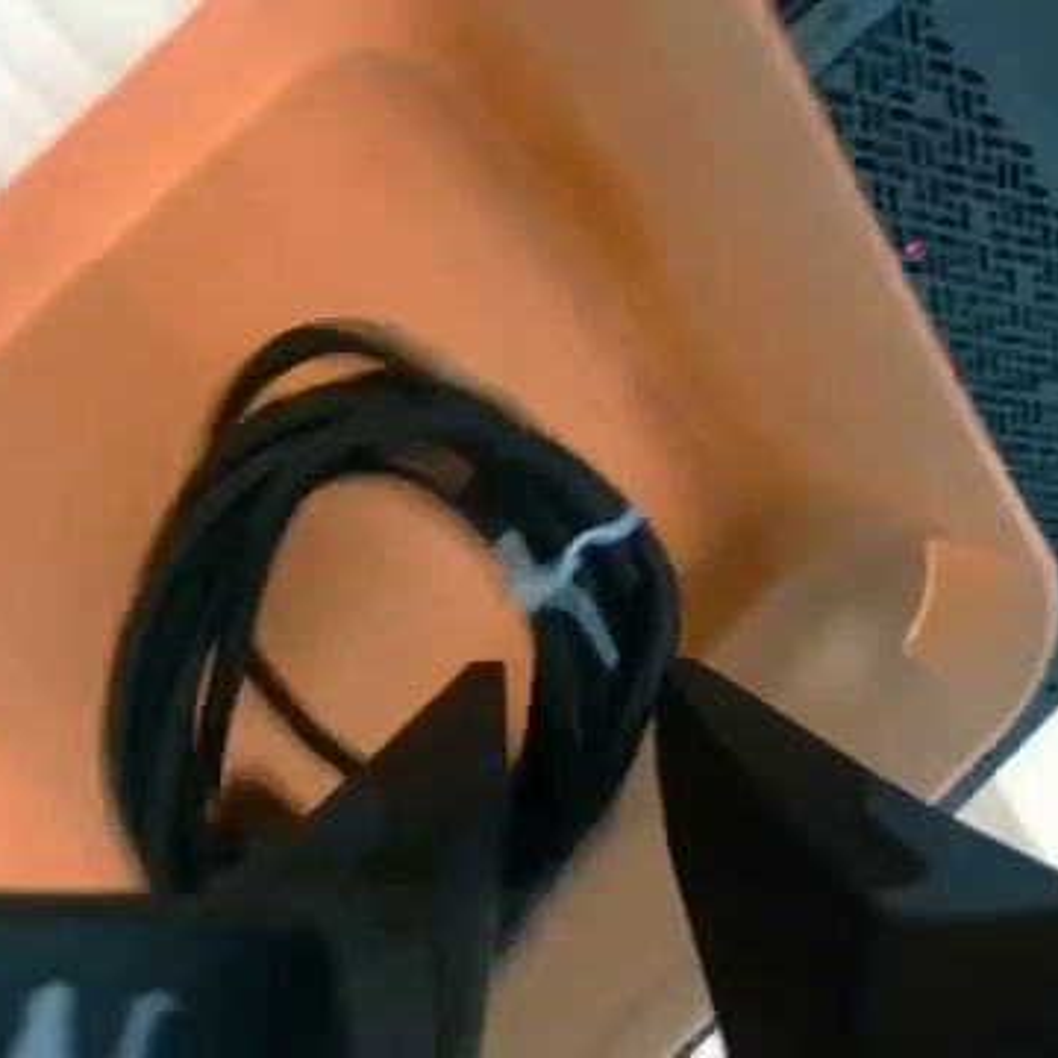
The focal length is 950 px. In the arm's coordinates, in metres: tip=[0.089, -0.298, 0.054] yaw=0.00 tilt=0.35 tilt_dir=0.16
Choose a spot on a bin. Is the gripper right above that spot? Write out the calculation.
Bin: pixel (533, 177)
Spot straight below the gripper: (434, 550)
Gap right in the image ~ 0.014 m
Gap up in the image ~ 0.059 m
Image right, in the arm's axes = (cos(yaw), sin(yaw)) = (cos(0.00), sin(0.00)) = (1.000, 0.000)
Image up, in the arm's axes = (-sin(yaw), cos(yaw)) = (0.000, 1.000)
Move = gap right * image right + gap up * image up = 0.014 * (1.000, 0.000) + 0.059 * (0.000, 1.000) = (0.014, 0.059) m
Goal = tip + move = (0.089, -0.298) + (0.014, 0.059) = (0.103, -0.239) m
Length of the move = sqrt(0.014**2 + 0.059**2) = 0.061 m
Lined up (within 0.02 m)? 0.061 >= 0.02, so no
